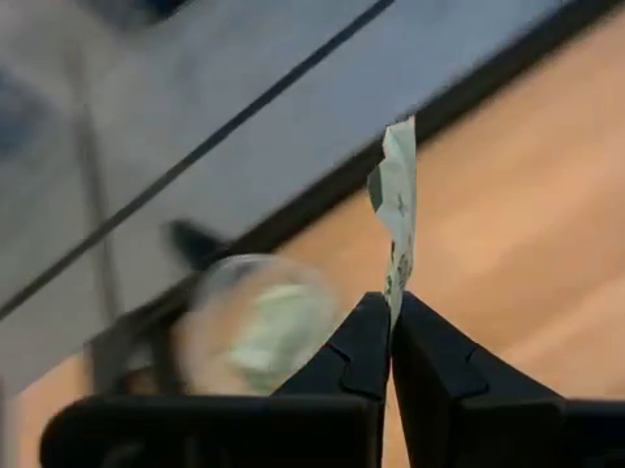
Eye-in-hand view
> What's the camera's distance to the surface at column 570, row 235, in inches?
9.2
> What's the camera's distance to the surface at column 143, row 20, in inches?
91.2
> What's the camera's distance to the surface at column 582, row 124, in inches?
10.0
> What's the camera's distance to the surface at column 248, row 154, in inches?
62.9
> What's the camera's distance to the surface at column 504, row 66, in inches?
11.1
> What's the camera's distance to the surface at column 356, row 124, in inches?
55.6
